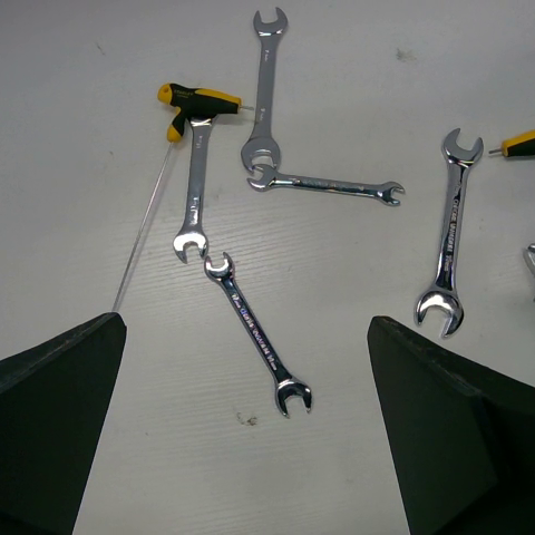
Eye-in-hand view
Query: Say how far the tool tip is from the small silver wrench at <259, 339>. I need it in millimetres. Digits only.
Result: 206
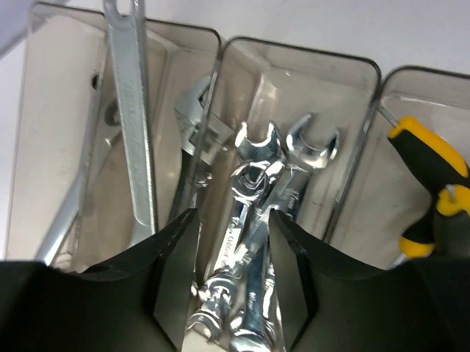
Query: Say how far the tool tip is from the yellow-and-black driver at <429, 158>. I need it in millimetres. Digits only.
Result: 98
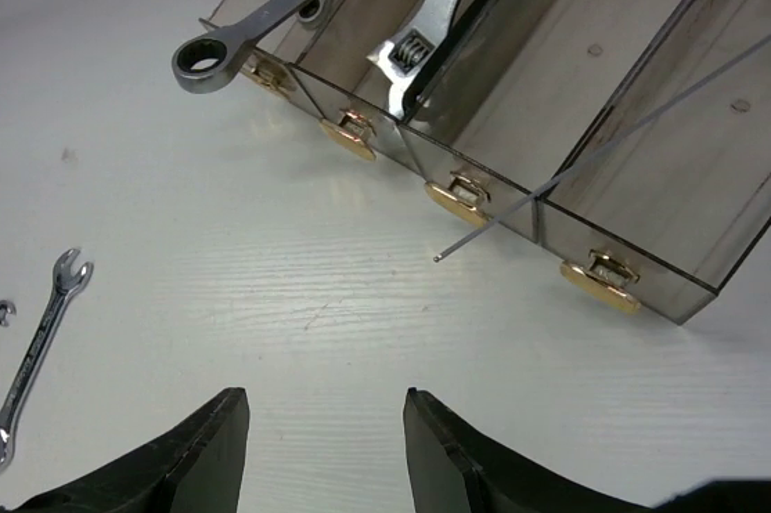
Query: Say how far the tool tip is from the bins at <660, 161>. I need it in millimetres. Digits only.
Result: 242
